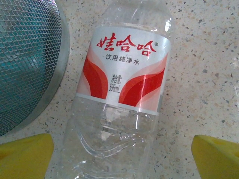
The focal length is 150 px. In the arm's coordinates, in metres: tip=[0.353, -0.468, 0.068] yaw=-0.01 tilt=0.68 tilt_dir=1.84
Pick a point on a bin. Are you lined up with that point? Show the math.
Bin: at (22, 56)
Going straight down, the gripper lands at: (121, 142)
Error right in the image ~ -0.081 m
Error up in the image ~ 0.065 m
Image right, in the arm's axes = (cos(yaw), sin(yaw)) = (cos(-0.01), sin(-0.01)) = (1.000, -0.010)
Image up, in the arm's axes = (-sin(yaw), cos(yaw)) = (0.010, 1.000)
Move = error right * image right + error up * image up = -0.081 * (1.000, -0.010) + 0.065 * (0.010, 1.000) = (-0.080, 0.066) m
Target = tip + move = (0.353, -0.468) + (-0.080, 0.066) = (0.273, -0.402) m
Length of the move = sqrt((-0.080)**2 + 0.066**2) = 0.104 m
Lined up (within 0.02 m)? 0.104 >= 0.02, so no
